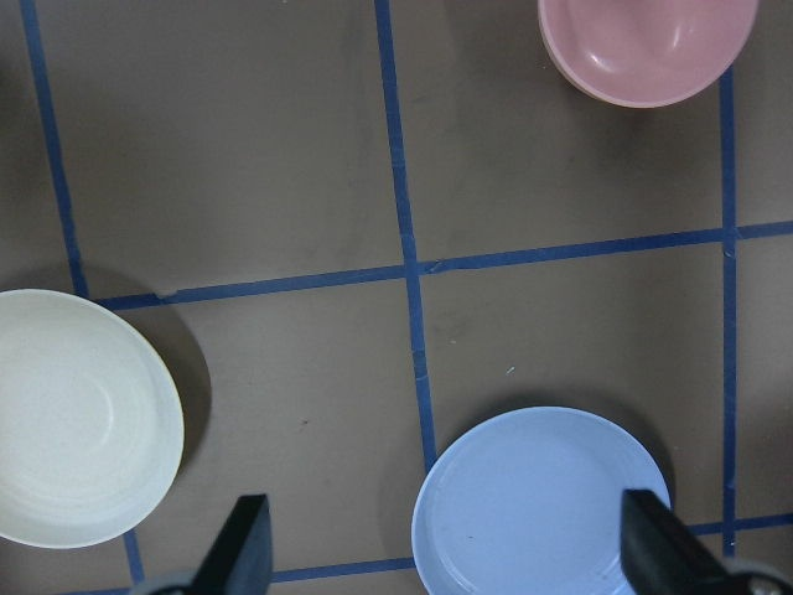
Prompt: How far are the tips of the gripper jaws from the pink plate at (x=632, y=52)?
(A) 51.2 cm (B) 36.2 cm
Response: B

